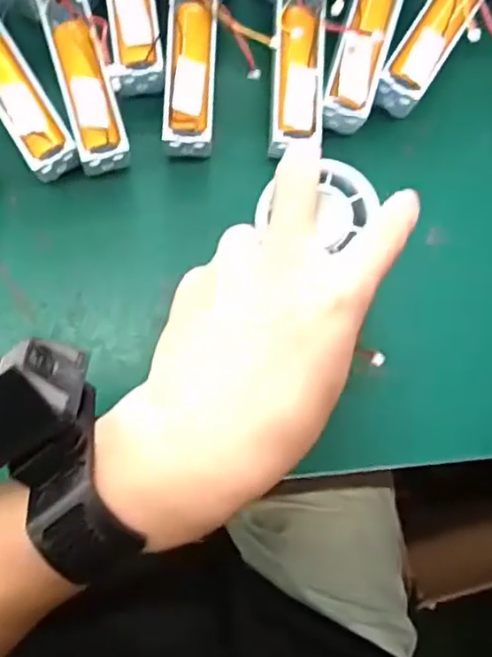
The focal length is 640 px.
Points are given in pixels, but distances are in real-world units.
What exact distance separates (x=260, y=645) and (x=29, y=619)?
0.17m

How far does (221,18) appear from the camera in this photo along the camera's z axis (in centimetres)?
33.5

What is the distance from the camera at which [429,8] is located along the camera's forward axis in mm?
358

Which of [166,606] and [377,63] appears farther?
[166,606]

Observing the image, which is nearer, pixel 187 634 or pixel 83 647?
pixel 83 647

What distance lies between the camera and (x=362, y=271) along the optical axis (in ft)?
0.86

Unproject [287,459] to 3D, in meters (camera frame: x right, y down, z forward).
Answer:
(0.015, 0.048, 0.244)

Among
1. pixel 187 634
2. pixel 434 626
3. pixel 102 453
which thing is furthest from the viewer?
pixel 434 626

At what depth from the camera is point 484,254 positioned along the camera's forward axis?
1.239 ft

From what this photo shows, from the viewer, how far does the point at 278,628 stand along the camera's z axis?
429mm

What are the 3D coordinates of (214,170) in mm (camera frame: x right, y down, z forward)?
(-18, -91, 366)

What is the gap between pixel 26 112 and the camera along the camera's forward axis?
33.1 centimetres

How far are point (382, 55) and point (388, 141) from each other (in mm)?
52

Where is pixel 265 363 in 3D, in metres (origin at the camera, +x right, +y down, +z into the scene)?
(0.007, 0.013, 0.248)

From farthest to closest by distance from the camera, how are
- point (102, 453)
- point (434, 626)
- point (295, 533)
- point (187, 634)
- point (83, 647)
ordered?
point (434, 626)
point (295, 533)
point (187, 634)
point (83, 647)
point (102, 453)

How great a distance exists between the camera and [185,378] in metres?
0.25

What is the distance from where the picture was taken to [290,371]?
0.25 m

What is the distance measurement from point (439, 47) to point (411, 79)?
0.077 feet

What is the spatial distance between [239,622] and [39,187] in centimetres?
29.0

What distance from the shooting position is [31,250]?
35.2cm

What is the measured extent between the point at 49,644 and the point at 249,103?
0.31 m

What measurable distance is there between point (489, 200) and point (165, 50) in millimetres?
201
